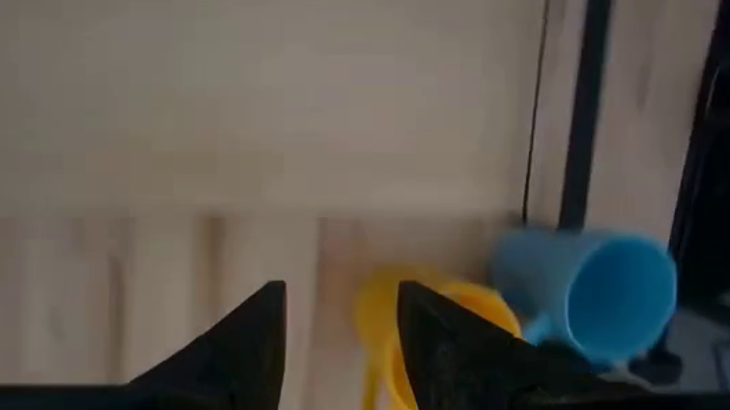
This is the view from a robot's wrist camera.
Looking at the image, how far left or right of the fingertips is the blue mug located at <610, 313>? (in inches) 8.5 in right.
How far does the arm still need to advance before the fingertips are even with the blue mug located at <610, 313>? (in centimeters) 19.4 cm.
